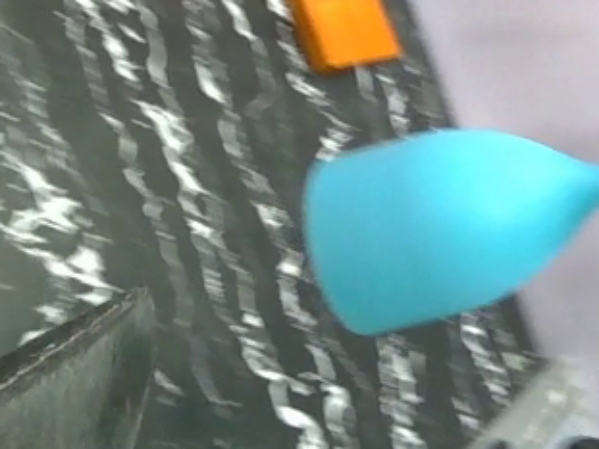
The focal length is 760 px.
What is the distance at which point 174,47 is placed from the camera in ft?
1.710

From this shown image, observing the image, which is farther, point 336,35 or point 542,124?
point 542,124

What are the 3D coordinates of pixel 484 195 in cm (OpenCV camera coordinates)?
(6.9, -1.1, 27.6)

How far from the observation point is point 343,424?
540 mm

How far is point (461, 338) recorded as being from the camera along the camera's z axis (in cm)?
68.8

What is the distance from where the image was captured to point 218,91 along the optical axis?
54.2 centimetres

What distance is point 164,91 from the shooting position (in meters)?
0.504

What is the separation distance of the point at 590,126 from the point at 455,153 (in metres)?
0.527

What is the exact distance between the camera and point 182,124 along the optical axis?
0.507 metres

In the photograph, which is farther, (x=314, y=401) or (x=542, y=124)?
(x=542, y=124)

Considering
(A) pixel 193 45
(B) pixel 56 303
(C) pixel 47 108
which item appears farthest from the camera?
(A) pixel 193 45

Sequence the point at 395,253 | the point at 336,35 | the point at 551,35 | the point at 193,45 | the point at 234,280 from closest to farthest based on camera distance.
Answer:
the point at 395,253 → the point at 234,280 → the point at 193,45 → the point at 336,35 → the point at 551,35

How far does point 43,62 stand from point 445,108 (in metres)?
0.464

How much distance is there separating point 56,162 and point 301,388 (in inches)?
8.52

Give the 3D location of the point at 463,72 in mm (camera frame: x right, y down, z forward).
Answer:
(181, -168, 819)

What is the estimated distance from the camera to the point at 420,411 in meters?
0.610

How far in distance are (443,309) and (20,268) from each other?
22.1cm

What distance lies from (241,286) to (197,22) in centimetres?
19.1

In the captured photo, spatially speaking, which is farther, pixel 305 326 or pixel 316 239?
pixel 305 326

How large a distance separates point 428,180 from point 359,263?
4.2cm

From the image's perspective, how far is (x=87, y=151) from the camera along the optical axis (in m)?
0.446

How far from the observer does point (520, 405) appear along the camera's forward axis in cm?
72.8

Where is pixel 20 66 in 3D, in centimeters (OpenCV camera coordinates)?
(-15.1, -8.6, 42.9)
